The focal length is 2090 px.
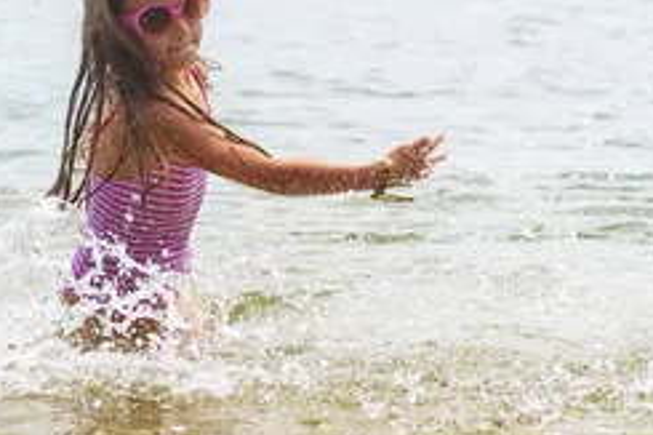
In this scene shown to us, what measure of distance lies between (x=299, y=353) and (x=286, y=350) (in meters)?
0.05

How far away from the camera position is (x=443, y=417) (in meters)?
5.78

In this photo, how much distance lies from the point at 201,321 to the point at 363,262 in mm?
1567

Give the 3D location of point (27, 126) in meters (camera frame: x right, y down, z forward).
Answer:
(-1.61, -0.49, 11.23)

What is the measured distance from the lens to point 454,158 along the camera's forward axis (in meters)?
10.0

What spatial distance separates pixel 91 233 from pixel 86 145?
291 mm

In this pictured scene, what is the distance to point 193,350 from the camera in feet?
21.2

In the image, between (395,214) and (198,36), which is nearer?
(198,36)

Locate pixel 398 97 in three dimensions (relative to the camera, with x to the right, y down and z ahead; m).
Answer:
(0.41, -0.68, 11.97)

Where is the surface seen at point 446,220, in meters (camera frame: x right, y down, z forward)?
(0.50, 0.01, 8.77)

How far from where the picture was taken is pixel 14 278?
7.67m

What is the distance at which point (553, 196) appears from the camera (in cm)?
904

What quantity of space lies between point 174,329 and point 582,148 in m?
4.13

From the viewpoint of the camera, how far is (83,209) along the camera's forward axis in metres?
6.82

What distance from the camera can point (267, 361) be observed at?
6460 mm

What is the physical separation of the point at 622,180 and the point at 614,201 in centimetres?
47

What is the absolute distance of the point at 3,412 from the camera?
5.93 meters

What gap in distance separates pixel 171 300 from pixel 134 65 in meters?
0.87

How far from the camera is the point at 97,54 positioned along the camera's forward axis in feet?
19.4
